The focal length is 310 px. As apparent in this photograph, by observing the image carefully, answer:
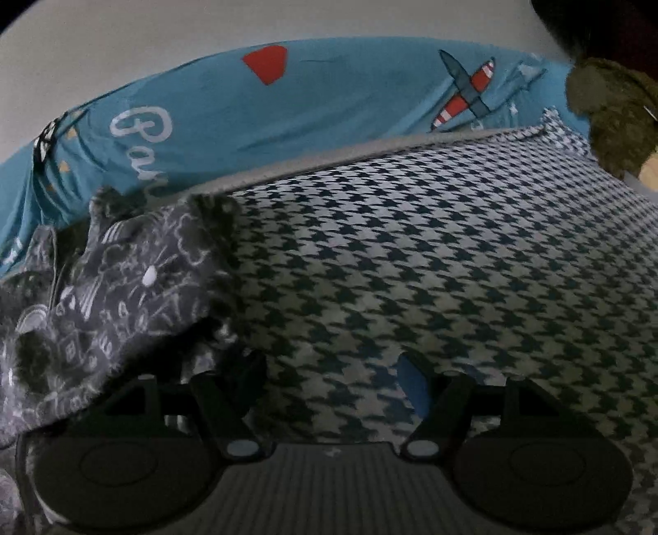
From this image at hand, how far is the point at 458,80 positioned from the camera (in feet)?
1.211

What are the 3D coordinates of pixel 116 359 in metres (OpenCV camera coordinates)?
(-0.149, 0.052, 0.169)

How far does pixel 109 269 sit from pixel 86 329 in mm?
57

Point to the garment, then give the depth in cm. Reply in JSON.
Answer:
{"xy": [115, 288], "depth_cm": 20.7}

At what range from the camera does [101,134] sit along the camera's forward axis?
26.6 centimetres

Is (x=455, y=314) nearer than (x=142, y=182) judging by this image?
Yes

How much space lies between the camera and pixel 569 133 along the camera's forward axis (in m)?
0.398

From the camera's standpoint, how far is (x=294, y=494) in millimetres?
44

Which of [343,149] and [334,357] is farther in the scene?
[343,149]

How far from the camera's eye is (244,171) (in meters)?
0.343

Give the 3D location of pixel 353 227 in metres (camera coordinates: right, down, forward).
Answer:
(0.018, -0.048, 0.254)

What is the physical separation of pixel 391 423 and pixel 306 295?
101mm

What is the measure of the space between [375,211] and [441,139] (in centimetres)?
21.1

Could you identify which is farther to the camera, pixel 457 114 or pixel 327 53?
pixel 457 114

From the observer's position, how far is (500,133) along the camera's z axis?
0.404 m

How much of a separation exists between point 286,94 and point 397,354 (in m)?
0.329

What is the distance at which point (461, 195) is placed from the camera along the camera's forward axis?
276 mm

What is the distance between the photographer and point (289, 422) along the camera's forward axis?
0.147 metres
